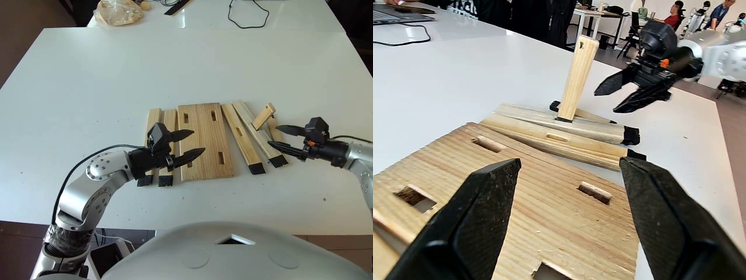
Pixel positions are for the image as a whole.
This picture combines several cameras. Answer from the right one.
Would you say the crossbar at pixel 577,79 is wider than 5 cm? No
